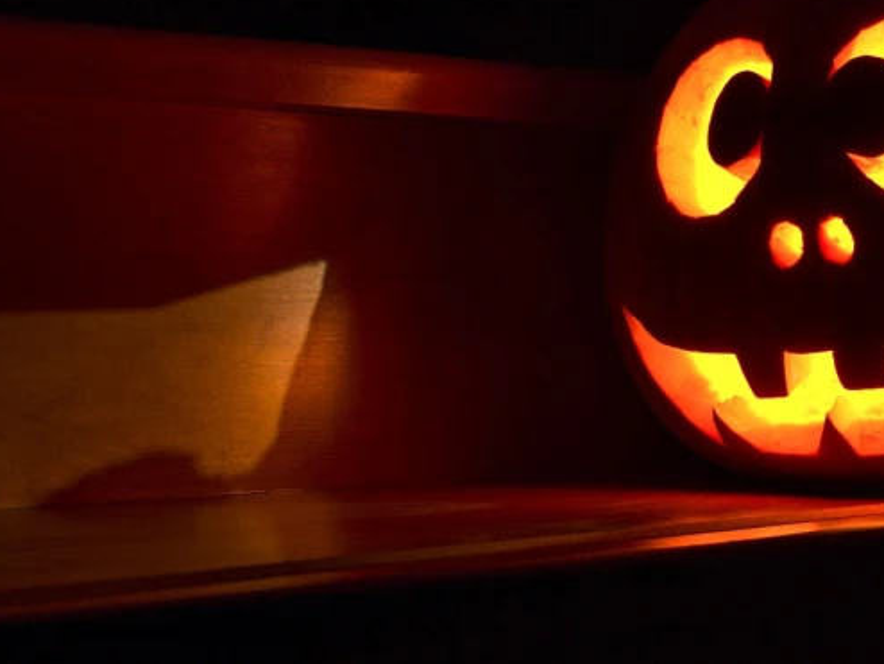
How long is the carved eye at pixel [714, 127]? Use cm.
8.8 cm

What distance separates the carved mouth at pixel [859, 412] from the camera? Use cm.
91.9 cm

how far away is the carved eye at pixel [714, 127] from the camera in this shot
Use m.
0.962 m

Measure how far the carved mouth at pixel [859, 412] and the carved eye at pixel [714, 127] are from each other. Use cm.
14.7 cm

